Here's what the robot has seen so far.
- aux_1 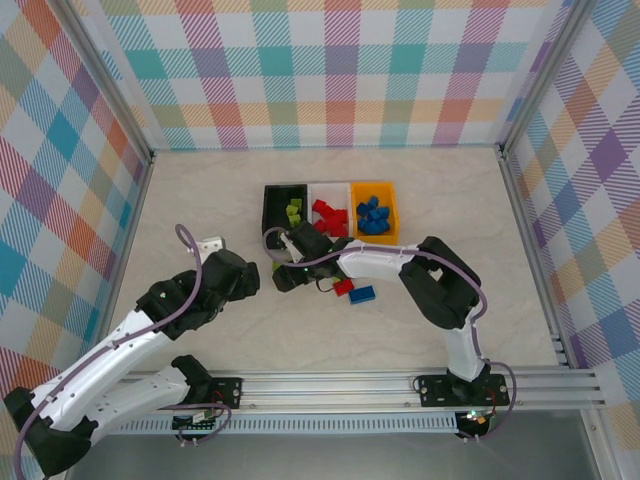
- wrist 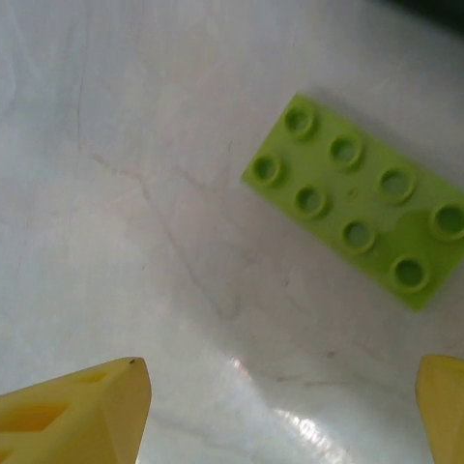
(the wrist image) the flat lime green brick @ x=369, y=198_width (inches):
1.2
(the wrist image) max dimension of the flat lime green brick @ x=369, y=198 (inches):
2.4
